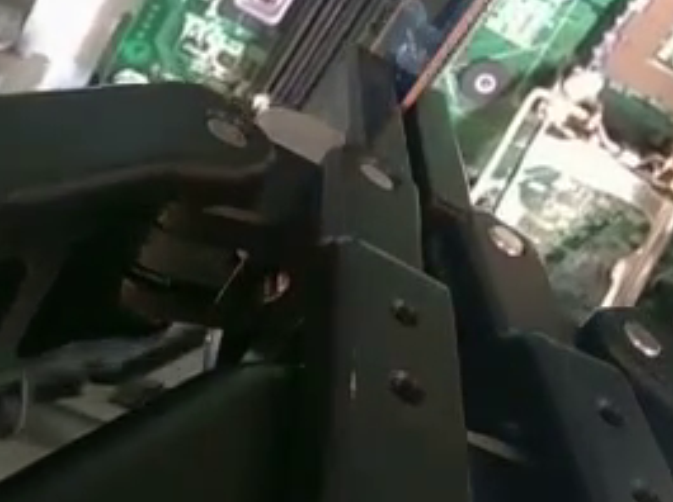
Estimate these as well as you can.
Which is at a greater distance from the camera, the point at x=166, y=110 or the point at x=359, y=485?
point at x=166, y=110
Which is at a greater distance from the camera, the point at x=227, y=125 or the ram at x=415, y=79?
ram at x=415, y=79
Which is at a greater distance from the camera, the point at x=356, y=77 or the point at x=605, y=143?
point at x=605, y=143
For this image, determine the depth of the point at x=100, y=488. Give it in millimeters. No need to be exact. Just the number.
71
how far away is the point at x=219, y=444 from the camera in this shot
Give it in millimeters. No need to be exact. Just the number.
80
What is the distance between the ram at x=415, y=79 and the point at x=219, y=444, measured point to point, in millimeters? No need to be exact. Just the number.
83
